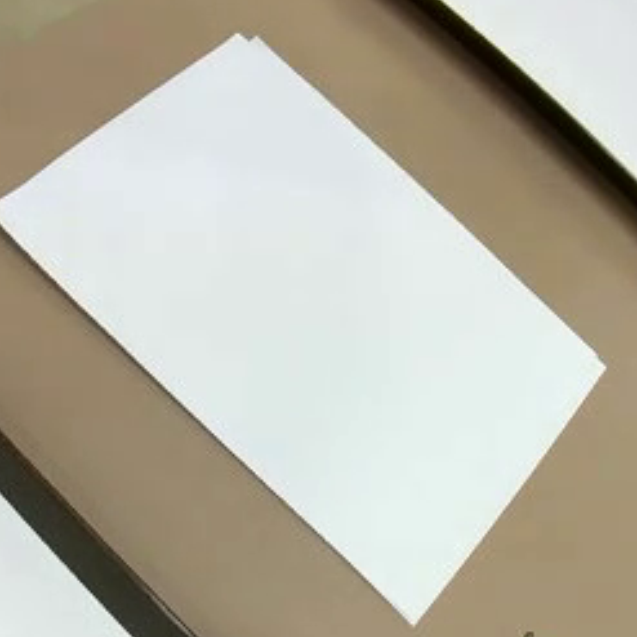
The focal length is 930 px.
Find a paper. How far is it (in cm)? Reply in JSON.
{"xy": [243, 241], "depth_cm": 49.7}
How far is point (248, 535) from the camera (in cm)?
43.5
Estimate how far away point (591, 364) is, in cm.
52.9
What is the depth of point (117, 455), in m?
0.43
